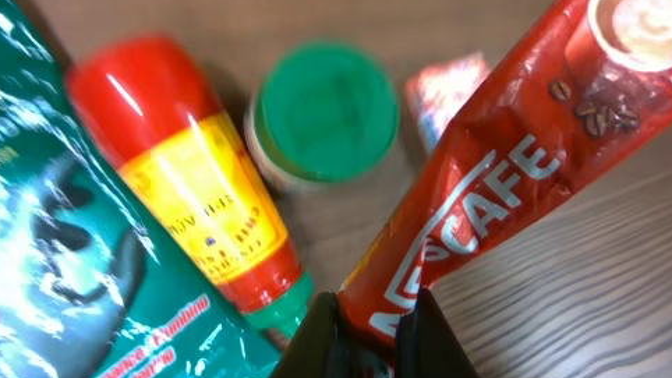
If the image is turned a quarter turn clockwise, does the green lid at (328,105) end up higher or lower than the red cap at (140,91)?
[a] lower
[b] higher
a
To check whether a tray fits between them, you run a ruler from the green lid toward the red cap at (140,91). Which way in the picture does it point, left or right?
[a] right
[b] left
b
